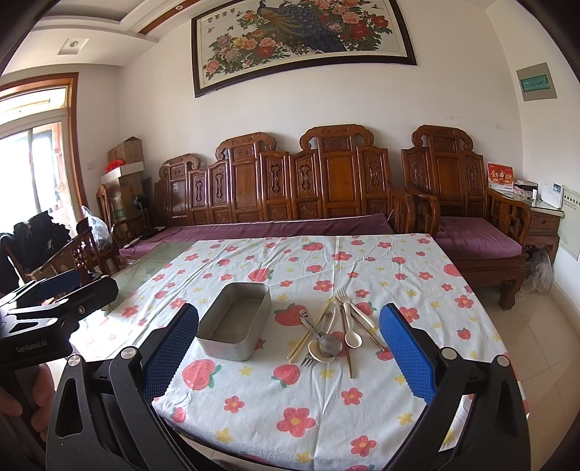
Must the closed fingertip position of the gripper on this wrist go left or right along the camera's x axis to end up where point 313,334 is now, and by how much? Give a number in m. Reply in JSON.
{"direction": "right", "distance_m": 0.051}

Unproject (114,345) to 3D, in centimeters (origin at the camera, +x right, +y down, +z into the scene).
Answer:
(-46.6, 27.0, 41.5)

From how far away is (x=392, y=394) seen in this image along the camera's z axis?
0.272 metres

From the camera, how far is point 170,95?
61.35 inches

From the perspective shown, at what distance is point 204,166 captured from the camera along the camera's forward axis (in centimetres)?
174.7

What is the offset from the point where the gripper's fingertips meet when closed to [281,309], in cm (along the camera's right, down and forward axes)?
(-2.0, 12.2, 40.1)

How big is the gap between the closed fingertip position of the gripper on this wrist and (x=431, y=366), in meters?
0.086

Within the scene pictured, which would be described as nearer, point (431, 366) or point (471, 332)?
point (431, 366)

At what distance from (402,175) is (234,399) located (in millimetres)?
1600

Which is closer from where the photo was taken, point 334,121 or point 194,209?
point 334,121

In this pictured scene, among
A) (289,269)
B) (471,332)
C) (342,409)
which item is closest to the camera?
(342,409)

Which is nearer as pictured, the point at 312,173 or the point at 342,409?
the point at 342,409

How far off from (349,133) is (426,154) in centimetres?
56.7

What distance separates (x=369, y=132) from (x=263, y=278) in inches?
48.74

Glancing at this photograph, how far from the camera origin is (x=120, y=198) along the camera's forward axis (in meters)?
1.620

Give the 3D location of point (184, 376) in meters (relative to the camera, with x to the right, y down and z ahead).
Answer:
(-0.205, 0.261, 0.349)

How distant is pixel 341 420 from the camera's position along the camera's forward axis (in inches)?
9.91

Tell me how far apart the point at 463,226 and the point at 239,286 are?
127.4cm

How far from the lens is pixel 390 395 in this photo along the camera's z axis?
10.73 inches

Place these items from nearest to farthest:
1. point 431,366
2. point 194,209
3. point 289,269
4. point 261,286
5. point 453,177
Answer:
point 431,366
point 261,286
point 289,269
point 453,177
point 194,209

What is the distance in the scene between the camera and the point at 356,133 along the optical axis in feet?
4.408

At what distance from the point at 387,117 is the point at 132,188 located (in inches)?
89.81

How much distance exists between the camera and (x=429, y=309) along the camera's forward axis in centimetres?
43.1

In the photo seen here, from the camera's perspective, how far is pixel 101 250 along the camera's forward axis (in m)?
1.442

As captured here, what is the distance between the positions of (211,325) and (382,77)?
5.731 ft

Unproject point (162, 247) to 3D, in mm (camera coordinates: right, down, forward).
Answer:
(-679, 16, 1073)

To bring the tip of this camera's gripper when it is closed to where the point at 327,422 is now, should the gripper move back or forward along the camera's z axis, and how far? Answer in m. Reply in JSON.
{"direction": "forward", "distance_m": 0.123}
